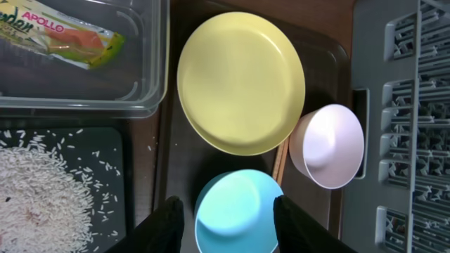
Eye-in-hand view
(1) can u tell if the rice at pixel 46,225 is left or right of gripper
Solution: Should be left.
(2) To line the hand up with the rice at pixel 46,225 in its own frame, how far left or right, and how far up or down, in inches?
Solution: The gripper should go 7.1 in to the left and 4.6 in down.
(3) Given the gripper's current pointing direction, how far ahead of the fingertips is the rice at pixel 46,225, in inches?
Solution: Still 3.5 in.
